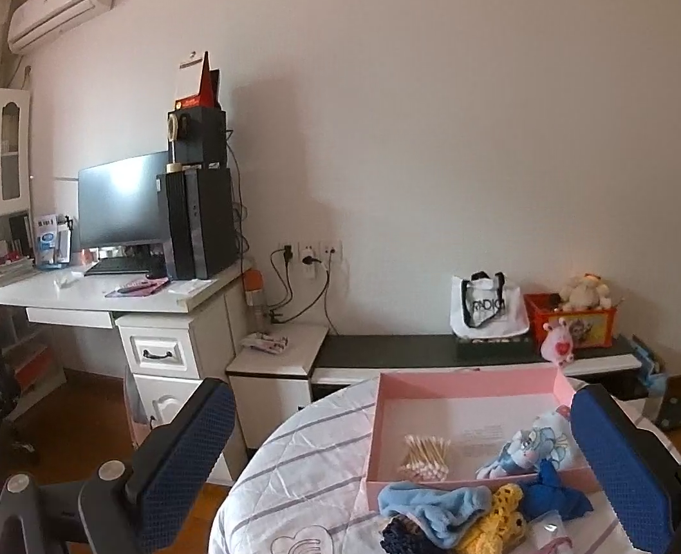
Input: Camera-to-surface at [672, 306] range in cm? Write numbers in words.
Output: one hundred fifty-five centimetres
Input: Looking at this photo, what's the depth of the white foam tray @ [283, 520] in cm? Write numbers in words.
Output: white foam tray not found
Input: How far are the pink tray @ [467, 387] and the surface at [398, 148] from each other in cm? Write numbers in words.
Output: one hundred twenty-six centimetres
